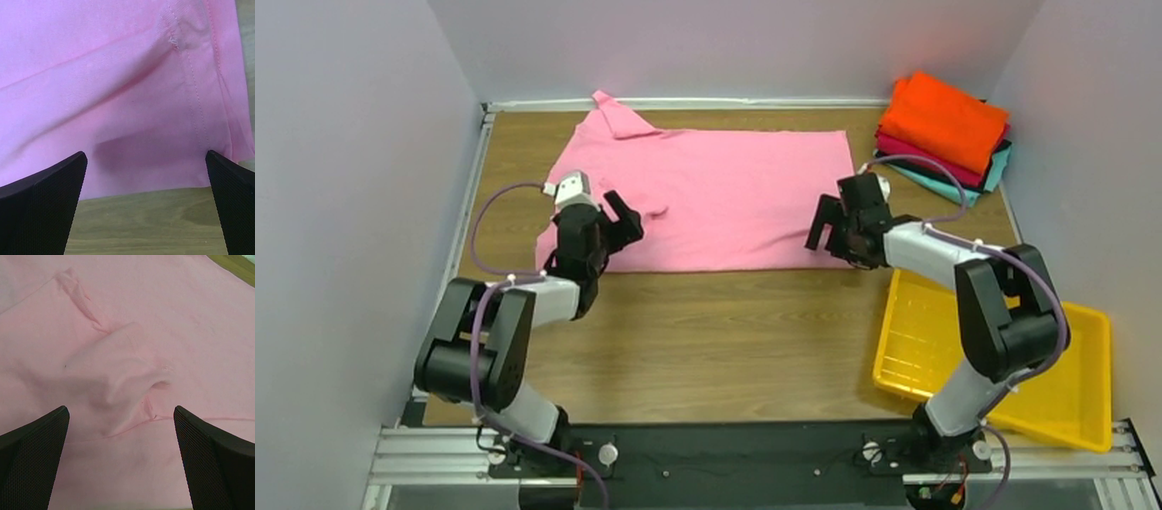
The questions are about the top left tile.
Operator: The stitched hem seen at <194, 95>, left of the hand or right of it? Answer in a sentence.
Robot: To bring the tool in line with the stitched hem seen at <194, 95>, nudge it right.
Operator: In gripper-forward terms, how far away is the stitched hem seen at <194, 95> from the tips? (in inches) Answer in a sentence.
Robot: The along-axis distance from the fingertips to the stitched hem seen at <194, 95> works out to 1.1 inches.
